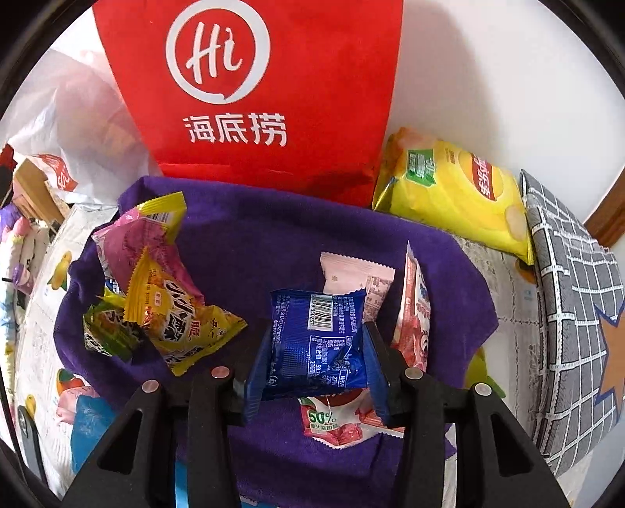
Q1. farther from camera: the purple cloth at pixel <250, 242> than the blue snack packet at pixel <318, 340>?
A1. Yes

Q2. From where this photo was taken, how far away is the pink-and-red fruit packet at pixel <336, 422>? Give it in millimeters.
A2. Looks like 117 millimeters.

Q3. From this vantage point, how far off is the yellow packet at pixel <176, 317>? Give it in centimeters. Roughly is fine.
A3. Close to 11 centimeters.

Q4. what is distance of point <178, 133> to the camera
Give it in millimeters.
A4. It's 160 millimeters away.

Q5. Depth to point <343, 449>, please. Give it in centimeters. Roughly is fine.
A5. Depth: 12 centimeters.

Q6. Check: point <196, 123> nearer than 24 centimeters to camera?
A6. Yes

